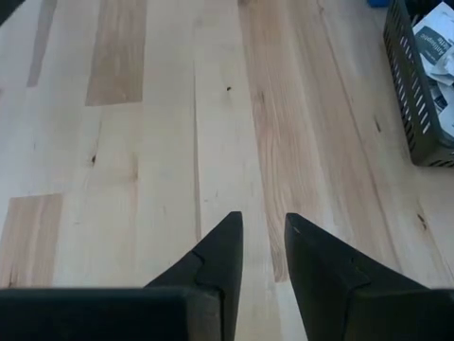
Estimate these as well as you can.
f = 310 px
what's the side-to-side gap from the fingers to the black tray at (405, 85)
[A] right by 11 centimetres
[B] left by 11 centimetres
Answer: A
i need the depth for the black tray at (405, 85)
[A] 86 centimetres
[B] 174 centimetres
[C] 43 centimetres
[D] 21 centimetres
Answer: D
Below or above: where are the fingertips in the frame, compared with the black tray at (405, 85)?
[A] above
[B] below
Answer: B
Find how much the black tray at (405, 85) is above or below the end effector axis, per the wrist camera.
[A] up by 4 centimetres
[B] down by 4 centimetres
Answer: A
